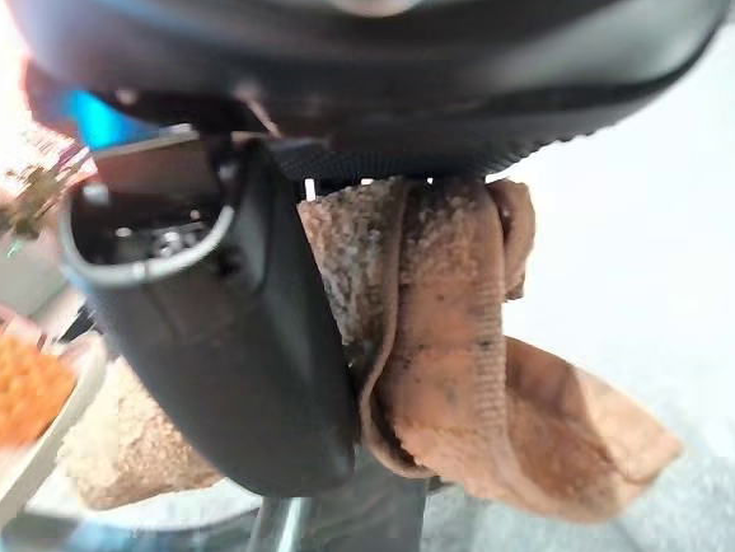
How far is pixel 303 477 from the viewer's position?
79mm

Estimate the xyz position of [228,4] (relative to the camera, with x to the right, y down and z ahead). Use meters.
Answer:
(-0.014, -0.027, 0.039)

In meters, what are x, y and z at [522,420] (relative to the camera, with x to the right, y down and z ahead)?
(0.032, 0.030, 0.080)

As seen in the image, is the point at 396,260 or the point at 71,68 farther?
the point at 396,260

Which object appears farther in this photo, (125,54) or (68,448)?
(68,448)

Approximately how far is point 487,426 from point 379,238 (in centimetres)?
3.9

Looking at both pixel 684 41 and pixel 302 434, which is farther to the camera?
pixel 302 434

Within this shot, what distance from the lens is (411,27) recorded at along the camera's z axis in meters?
0.04

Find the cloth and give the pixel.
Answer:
[464, 338]

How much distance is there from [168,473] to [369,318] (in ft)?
0.20

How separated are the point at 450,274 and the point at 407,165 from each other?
21 millimetres

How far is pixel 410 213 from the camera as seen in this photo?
0.07 m

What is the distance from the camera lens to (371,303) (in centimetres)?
7.3

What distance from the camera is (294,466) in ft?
0.25

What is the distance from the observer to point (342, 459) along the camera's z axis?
80 millimetres

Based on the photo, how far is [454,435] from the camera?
0.07 metres

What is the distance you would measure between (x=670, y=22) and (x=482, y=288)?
42mm

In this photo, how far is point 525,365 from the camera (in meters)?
0.09
